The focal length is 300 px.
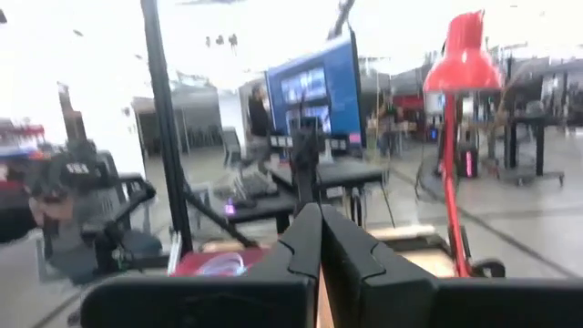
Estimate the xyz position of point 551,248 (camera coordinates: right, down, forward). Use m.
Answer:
(2.230, 0.713, 2.525)

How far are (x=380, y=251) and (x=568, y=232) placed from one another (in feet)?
12.421

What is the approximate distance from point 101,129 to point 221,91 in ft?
5.716

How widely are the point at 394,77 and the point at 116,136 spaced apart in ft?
13.862

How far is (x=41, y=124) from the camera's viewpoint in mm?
3688

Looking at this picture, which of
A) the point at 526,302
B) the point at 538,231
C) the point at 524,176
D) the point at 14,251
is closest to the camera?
the point at 526,302

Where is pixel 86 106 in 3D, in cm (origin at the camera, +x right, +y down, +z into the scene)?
(-278.9, -80.0, 394.6)

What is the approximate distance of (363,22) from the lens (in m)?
4.322

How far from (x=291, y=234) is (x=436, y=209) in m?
3.924

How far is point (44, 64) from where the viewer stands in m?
3.658

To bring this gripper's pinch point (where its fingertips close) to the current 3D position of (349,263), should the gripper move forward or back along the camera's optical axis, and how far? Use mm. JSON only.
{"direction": "back", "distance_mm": 42}

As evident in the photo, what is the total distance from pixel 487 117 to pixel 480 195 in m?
1.469

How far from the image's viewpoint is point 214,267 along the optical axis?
766 millimetres

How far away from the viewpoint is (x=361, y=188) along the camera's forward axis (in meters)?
1.328

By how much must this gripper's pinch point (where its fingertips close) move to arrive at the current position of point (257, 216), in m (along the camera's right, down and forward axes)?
(-0.148, 0.178, 1.036)

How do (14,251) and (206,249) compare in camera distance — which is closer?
(206,249)

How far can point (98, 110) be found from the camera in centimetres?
402.9

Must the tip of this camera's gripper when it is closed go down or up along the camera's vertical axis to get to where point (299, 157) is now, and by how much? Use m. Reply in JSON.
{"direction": "up", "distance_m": 0.038}

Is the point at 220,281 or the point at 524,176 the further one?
the point at 524,176

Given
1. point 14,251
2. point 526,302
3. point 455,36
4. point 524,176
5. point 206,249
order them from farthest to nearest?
point 524,176 > point 14,251 > point 206,249 > point 455,36 > point 526,302

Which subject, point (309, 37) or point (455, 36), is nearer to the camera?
point (455, 36)

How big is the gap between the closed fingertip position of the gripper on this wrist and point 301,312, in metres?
0.074

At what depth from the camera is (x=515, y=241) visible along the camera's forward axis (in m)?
2.677

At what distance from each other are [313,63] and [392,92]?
148.52 inches

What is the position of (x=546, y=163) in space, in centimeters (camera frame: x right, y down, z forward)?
(415.0, -3.3, 479.6)

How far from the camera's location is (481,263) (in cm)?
67.7

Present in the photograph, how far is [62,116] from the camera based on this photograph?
3.812 m
